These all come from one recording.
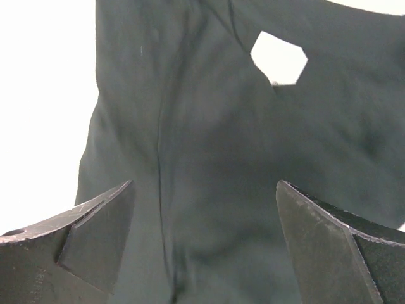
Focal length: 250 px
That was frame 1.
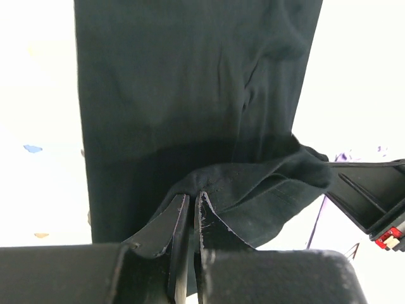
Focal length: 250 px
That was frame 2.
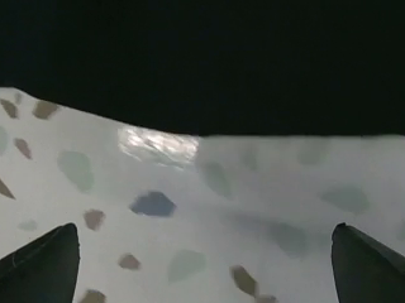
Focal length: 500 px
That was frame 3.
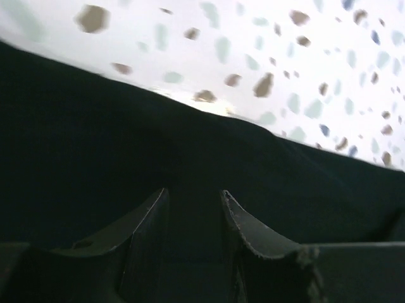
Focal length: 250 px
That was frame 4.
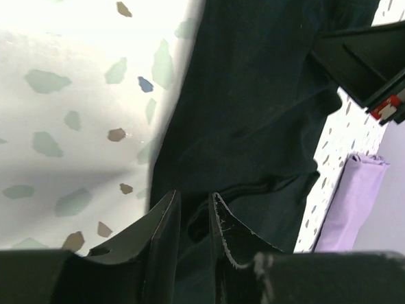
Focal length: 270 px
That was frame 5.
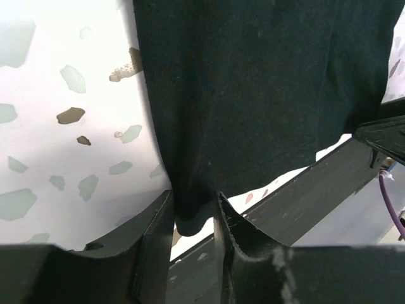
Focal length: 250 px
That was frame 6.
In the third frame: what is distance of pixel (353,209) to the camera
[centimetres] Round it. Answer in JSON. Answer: {"estimate_cm": 18}
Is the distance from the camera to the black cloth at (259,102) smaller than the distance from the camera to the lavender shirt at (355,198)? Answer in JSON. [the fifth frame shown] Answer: {"estimate": true}
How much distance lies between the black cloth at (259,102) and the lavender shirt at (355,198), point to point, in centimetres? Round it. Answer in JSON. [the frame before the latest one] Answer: {"estimate_cm": 36}
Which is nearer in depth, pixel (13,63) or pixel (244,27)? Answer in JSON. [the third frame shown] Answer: {"estimate": "pixel (244,27)"}
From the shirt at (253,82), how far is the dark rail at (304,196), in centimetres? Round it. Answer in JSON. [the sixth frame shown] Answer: {"estimate_cm": 17}
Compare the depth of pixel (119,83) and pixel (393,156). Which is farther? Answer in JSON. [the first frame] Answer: {"estimate": "pixel (119,83)"}
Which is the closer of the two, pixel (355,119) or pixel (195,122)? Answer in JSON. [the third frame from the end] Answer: {"estimate": "pixel (195,122)"}
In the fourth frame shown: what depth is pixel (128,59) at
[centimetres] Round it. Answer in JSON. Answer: {"estimate_cm": 17}
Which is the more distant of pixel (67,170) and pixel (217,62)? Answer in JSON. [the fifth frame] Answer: {"estimate": "pixel (217,62)"}
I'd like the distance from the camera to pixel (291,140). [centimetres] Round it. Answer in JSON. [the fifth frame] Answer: {"estimate_cm": 28}
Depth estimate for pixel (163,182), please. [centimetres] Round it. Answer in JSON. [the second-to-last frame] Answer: {"estimate_cm": 18}
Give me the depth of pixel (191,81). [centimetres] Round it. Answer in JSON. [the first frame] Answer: {"estimate_cm": 19}
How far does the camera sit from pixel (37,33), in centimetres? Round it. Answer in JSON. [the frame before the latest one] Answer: {"estimate_cm": 11}
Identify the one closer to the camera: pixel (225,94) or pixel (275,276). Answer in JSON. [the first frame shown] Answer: {"estimate": "pixel (225,94)"}
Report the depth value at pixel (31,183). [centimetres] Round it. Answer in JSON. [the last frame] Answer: {"estimate_cm": 10}
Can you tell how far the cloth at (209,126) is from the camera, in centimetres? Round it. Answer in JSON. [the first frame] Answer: {"estimate_cm": 19}
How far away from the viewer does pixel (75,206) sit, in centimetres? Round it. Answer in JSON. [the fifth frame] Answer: {"estimate_cm": 14}
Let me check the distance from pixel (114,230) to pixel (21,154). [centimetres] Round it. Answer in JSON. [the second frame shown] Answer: {"estimate_cm": 9}
